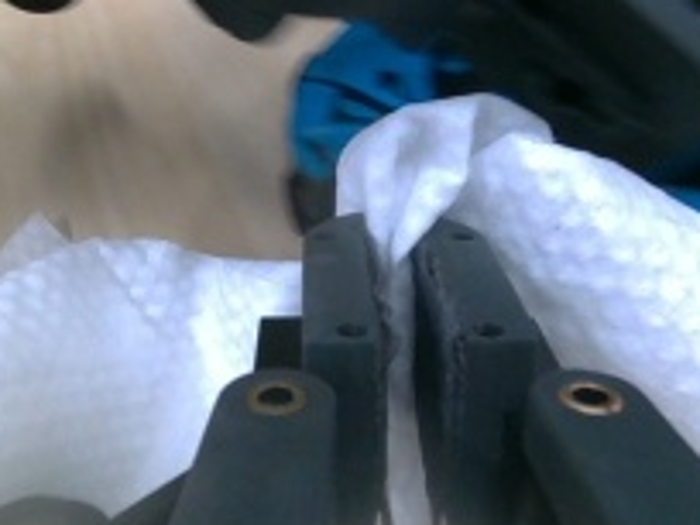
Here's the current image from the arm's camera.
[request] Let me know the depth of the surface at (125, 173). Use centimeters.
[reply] 17.3
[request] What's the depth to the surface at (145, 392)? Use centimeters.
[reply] 9.4
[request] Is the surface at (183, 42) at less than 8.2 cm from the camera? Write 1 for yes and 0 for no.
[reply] 0
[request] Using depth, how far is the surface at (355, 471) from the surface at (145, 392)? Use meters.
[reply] 0.035
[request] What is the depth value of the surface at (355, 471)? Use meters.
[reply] 0.071
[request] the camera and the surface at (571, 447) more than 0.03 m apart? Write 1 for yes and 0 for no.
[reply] 1
